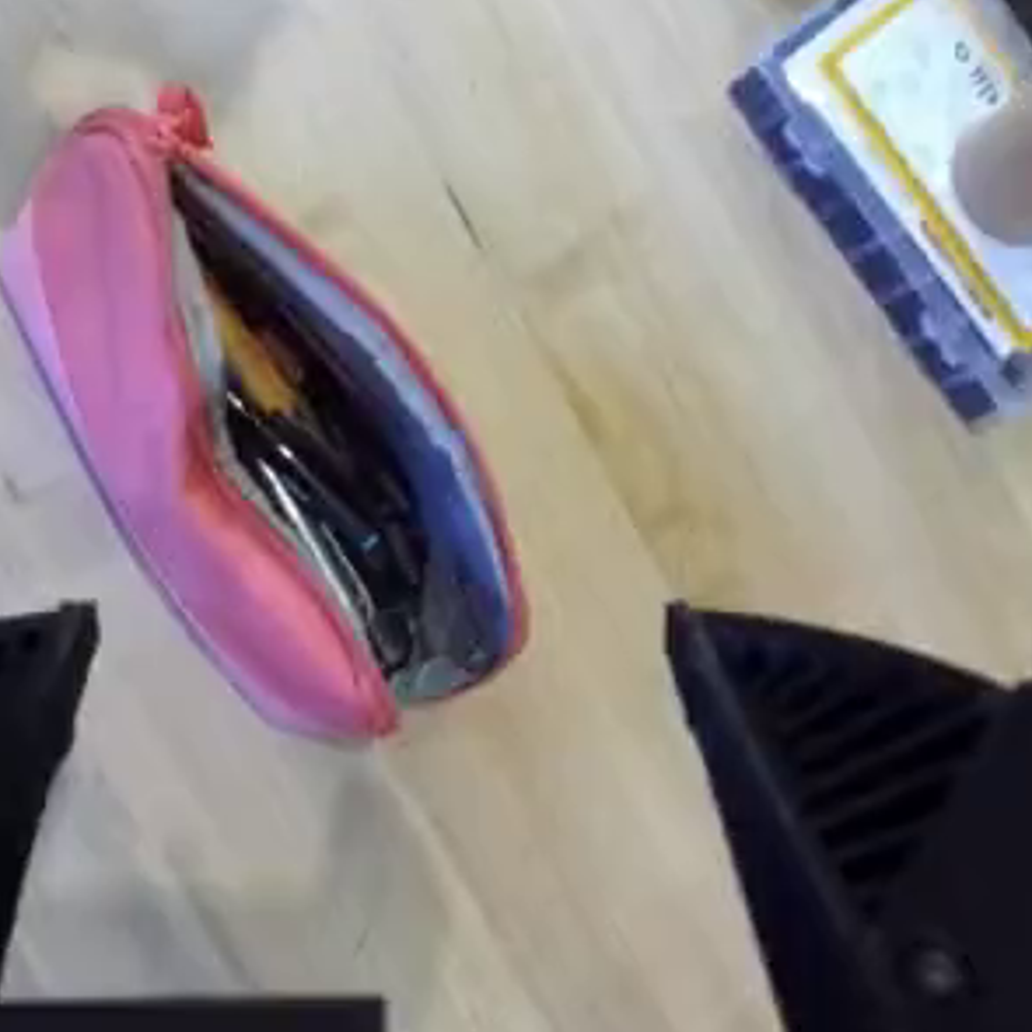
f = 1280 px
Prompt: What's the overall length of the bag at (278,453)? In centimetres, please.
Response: 22.5 centimetres.

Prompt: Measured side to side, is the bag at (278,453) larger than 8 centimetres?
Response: Yes.

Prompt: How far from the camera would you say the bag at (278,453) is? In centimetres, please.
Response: 43.4 centimetres.

